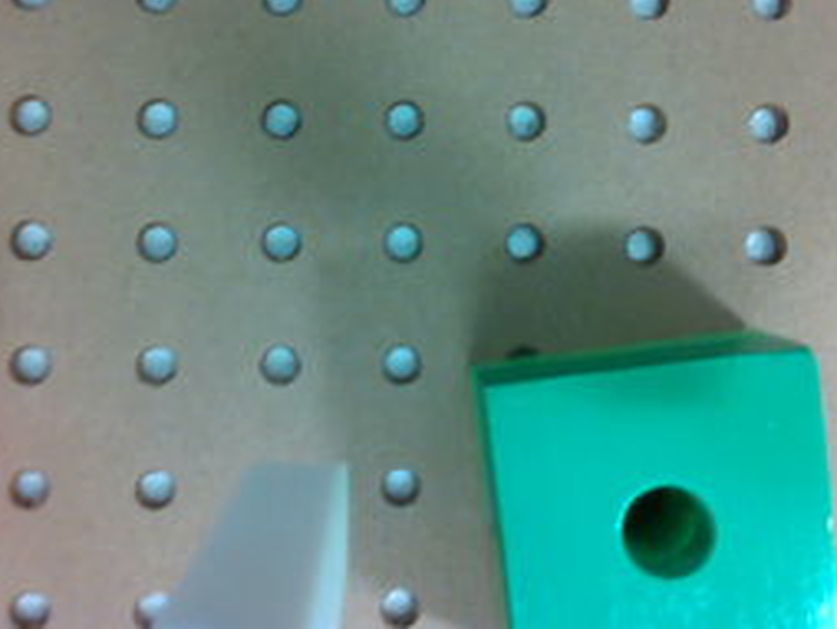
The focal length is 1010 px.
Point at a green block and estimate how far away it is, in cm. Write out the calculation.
Location: (660, 485)
Edges: (492, 514), (825, 475)
Size in pixels = sqrt((825 - 492)**2 + (514 - 475)**2) = 335 px
Physical size ~ 6.0 cm
Distance = focal length * physical size / size in pixels = 1010 * 6.0 / 335 = 18.1 cm
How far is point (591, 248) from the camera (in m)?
0.211
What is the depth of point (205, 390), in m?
0.209
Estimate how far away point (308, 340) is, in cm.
21.0
